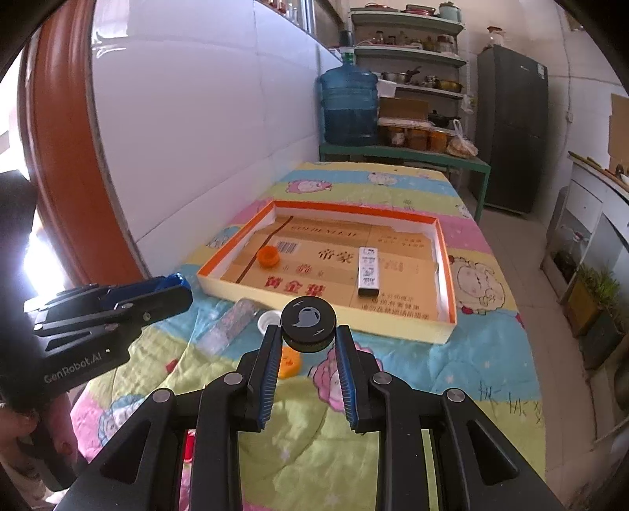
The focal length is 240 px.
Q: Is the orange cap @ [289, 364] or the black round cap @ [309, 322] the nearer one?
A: The black round cap.
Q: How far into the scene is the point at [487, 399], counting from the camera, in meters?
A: Roughly 0.157 m.
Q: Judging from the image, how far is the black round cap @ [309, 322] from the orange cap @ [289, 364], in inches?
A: Roughly 4.1 in.
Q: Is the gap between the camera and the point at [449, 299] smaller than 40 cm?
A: Yes.
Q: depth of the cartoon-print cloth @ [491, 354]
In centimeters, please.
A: Roughly 19.3 cm.
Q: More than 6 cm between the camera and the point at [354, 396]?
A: Yes.
